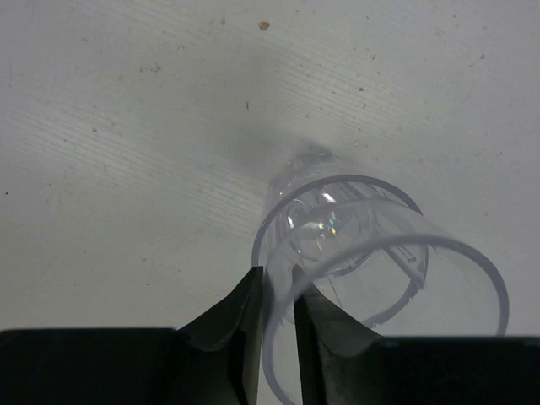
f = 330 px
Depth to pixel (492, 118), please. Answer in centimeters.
~22.0 centimetres.
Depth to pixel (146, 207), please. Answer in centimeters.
~23.4 centimetres.
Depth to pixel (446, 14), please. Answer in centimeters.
~19.3 centimetres.
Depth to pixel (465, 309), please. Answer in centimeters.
~28.6 centimetres.
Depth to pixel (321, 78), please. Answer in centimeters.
~20.4 centimetres.
